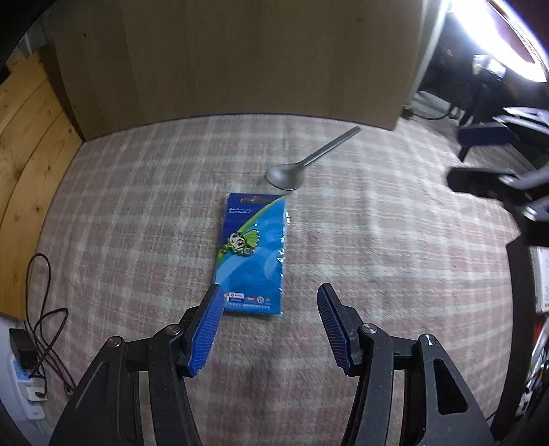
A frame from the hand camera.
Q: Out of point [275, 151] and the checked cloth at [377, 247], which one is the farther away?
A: Point [275, 151]
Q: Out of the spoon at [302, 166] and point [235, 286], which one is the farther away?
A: The spoon at [302, 166]
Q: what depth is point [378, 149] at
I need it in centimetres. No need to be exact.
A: About 23 centimetres
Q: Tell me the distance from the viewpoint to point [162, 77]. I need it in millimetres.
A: About 227 millimetres
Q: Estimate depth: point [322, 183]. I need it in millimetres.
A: About 203 millimetres
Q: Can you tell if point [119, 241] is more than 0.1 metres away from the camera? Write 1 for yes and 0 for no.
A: 1
